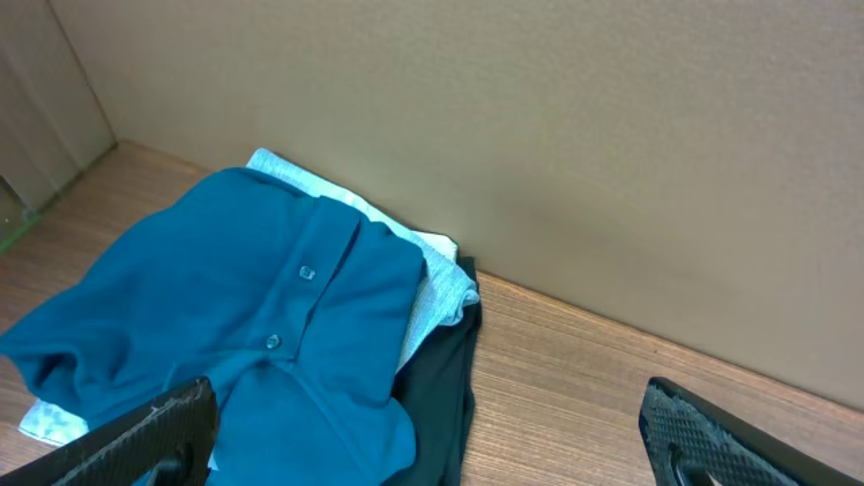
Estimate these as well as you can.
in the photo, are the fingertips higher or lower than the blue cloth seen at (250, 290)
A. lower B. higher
A

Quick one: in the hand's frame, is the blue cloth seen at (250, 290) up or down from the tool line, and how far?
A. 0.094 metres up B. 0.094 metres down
B

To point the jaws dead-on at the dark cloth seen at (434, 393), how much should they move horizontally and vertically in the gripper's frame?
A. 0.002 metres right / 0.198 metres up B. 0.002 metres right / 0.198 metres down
B

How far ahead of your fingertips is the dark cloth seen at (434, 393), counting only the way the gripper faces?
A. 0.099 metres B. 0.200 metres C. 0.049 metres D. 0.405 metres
B

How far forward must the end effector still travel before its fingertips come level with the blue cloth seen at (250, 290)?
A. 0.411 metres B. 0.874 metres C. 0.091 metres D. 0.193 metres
D

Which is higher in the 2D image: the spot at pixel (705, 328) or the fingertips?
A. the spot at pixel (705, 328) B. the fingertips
A

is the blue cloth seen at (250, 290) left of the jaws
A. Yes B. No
A

